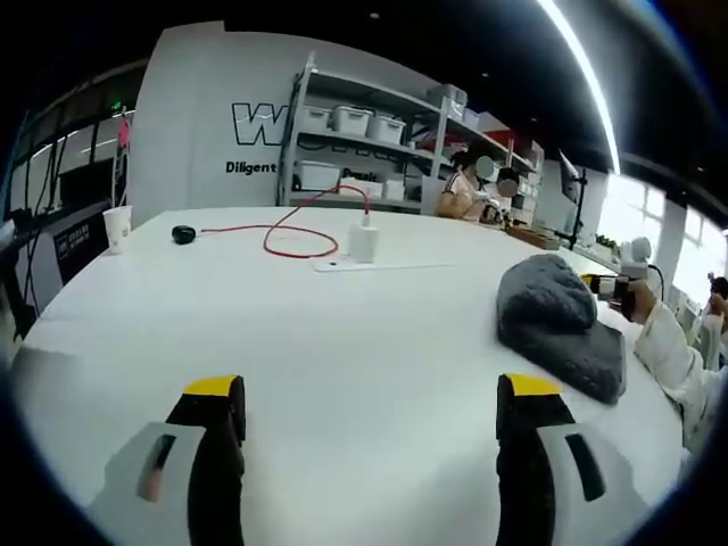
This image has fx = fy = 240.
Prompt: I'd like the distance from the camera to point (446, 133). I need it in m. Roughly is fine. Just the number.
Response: 2.74

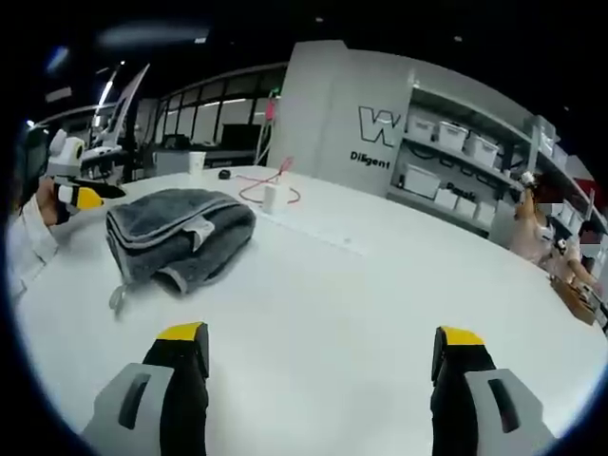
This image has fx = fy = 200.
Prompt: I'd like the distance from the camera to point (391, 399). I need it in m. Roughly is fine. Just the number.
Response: 0.11

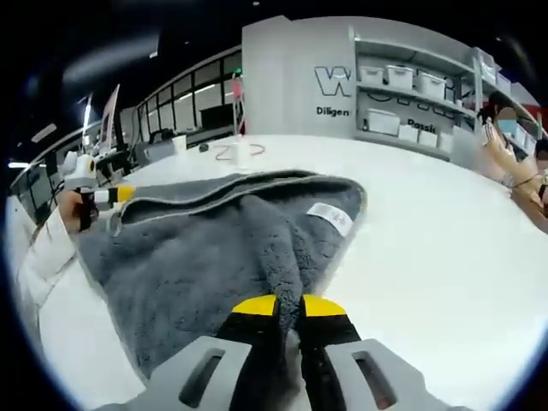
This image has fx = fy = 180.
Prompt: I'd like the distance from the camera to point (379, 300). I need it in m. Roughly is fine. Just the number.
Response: 0.12

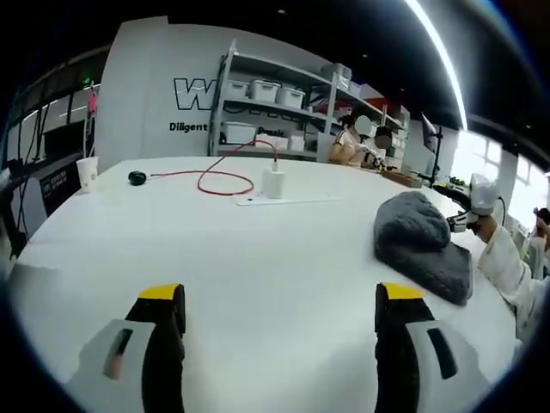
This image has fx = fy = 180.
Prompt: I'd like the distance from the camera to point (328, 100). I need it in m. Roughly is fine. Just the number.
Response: 2.38

